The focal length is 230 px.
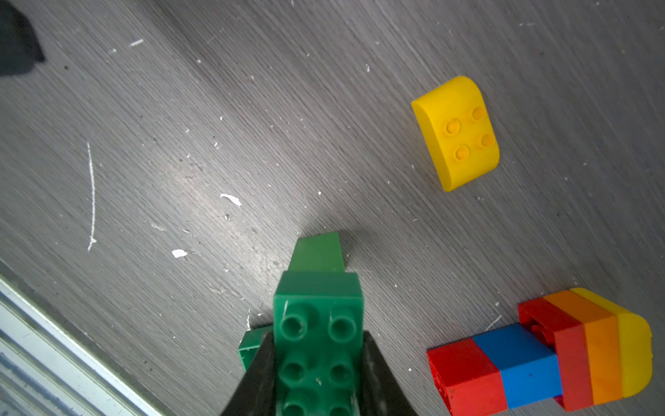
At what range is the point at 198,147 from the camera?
16.5cm

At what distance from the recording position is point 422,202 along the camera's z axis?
16.7 cm

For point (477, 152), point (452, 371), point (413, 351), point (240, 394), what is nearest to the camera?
point (240, 394)

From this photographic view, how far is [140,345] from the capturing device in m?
0.20

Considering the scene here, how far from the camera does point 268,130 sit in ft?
0.53

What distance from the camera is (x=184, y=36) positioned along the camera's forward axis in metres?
0.15

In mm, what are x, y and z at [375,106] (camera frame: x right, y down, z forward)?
(36, -64, 156)

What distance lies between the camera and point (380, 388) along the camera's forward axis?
6.6 centimetres

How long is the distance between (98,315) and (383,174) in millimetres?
254

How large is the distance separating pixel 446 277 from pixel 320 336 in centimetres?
13.7

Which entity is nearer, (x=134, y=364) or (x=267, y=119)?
(x=267, y=119)

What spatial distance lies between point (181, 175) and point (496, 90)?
22.2cm

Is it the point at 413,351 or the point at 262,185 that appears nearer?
the point at 262,185

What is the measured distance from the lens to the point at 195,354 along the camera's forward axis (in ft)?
0.65

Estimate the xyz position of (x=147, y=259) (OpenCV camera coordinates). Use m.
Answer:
(-0.137, 0.036, 0.183)

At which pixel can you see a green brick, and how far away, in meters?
[319,325], 0.080 meters

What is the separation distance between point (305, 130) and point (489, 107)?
0.12 meters

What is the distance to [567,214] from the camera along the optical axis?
0.546ft
